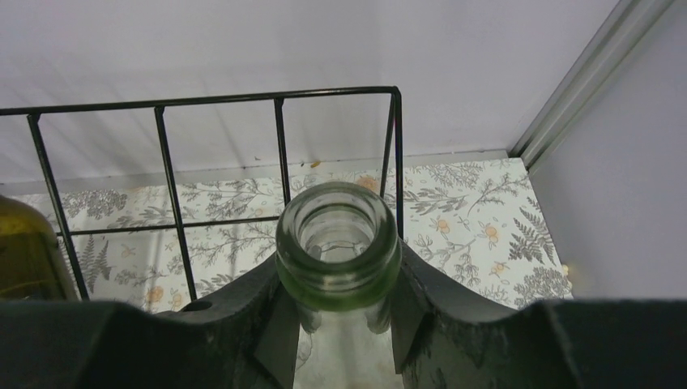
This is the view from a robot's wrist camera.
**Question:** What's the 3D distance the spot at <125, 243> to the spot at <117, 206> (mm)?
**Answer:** Estimated: 54 mm.

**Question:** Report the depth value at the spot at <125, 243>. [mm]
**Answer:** 411 mm.

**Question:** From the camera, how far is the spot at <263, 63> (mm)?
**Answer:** It's 326 mm away.

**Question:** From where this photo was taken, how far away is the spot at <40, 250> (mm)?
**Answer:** Roughly 251 mm.

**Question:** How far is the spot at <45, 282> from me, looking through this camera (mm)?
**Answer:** Close to 253 mm.

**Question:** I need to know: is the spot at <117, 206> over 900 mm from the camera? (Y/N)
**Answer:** N

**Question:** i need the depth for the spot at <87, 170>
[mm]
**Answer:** I'd estimate 451 mm.

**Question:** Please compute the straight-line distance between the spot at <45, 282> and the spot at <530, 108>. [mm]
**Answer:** 499 mm

